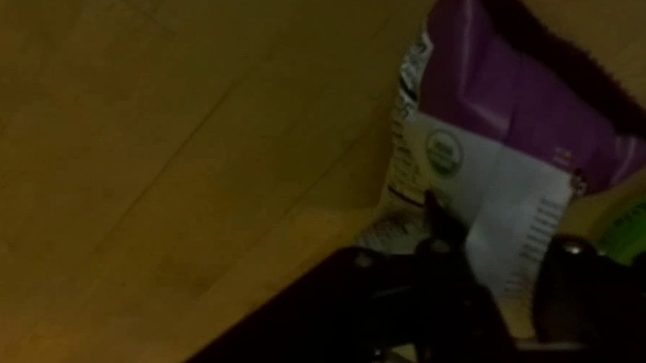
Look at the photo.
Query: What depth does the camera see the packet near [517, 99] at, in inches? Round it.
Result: around 5 in
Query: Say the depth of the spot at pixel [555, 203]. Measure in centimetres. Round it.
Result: around 13 cm
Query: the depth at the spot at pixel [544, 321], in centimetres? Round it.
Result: around 13 cm
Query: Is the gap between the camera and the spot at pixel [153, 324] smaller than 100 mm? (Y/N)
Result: N
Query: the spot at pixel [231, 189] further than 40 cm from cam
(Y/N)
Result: N
